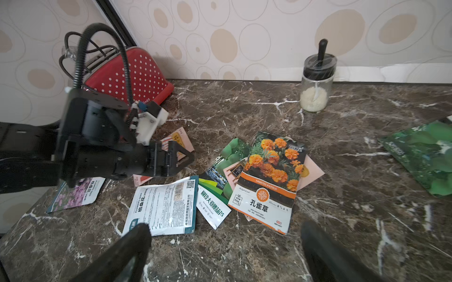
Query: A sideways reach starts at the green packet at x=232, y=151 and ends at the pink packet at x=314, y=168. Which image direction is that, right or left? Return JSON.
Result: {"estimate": "right"}
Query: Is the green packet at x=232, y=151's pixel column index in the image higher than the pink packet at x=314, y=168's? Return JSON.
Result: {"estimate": "no"}
